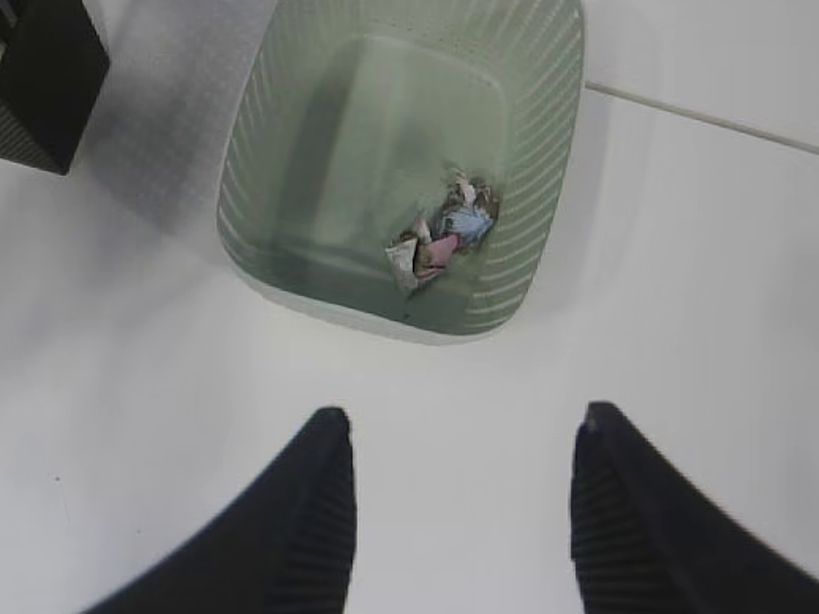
How far must the fingertips go to be at the green basket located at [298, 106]? Tell me briefly.
The fingertips are 35.9 centimetres from the green basket.
